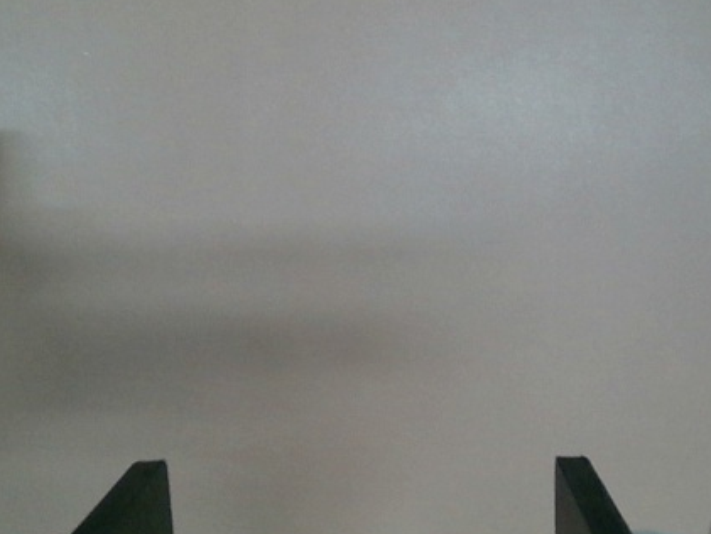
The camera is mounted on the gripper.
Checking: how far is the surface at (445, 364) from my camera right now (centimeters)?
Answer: The depth of the surface at (445, 364) is 64.9 cm.
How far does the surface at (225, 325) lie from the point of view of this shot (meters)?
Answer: The estimated depth of the surface at (225, 325) from the camera is 0.669 m.
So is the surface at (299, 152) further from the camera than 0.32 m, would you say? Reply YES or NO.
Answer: YES
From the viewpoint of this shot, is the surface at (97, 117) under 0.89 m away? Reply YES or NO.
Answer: YES
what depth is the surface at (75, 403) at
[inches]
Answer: Along the camera's viewing axis, the surface at (75, 403) is 27.6 in out.
